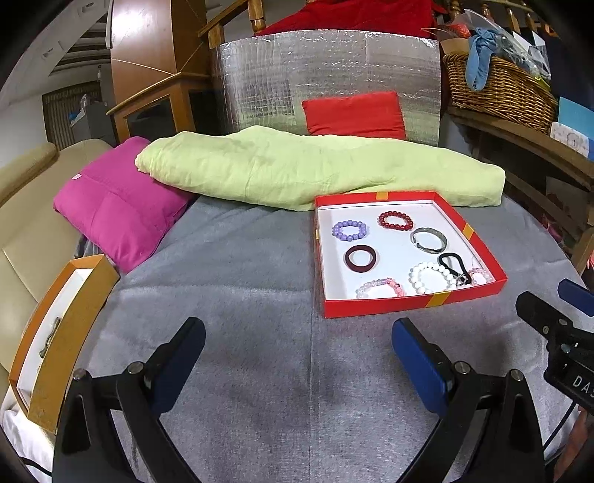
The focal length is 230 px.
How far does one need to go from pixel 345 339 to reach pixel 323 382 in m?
0.05

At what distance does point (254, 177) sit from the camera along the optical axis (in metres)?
0.42

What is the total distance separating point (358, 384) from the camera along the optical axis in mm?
187

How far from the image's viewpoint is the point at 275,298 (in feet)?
0.94

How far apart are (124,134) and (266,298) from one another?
42.03 inches

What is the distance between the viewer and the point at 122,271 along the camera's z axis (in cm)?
36.3

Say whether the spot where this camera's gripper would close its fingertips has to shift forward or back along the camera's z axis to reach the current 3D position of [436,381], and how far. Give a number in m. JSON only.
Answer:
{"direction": "back", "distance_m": 0.068}

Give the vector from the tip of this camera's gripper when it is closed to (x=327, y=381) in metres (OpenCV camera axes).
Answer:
(0.030, 0.087, 0.064)

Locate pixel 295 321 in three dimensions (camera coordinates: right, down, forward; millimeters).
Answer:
(-1, 78, 257)

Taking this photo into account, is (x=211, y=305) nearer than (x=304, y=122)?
Yes

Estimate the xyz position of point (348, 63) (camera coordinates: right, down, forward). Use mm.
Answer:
(214, -800, 683)

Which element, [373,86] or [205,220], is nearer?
[205,220]

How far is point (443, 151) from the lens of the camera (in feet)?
1.47

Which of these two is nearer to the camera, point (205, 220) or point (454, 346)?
point (454, 346)

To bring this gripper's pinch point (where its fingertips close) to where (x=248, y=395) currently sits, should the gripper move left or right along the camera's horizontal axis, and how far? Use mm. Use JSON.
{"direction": "left", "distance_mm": 47}

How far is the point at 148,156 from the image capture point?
1.319 ft

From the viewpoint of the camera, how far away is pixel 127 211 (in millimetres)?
384

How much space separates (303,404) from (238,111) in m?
1.09

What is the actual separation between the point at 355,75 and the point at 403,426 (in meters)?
1.09

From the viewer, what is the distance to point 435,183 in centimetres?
40.5

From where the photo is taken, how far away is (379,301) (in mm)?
230

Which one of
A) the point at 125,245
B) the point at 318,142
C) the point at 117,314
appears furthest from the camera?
the point at 318,142

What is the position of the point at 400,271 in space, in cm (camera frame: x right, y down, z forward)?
(14.2, 2.3, 28.8)

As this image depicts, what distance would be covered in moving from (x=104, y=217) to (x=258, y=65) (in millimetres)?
854

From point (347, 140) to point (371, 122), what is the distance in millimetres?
278

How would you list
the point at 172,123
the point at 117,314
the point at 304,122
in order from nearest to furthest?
1. the point at 117,314
2. the point at 172,123
3. the point at 304,122

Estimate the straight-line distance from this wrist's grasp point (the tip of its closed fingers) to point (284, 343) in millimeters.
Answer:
122
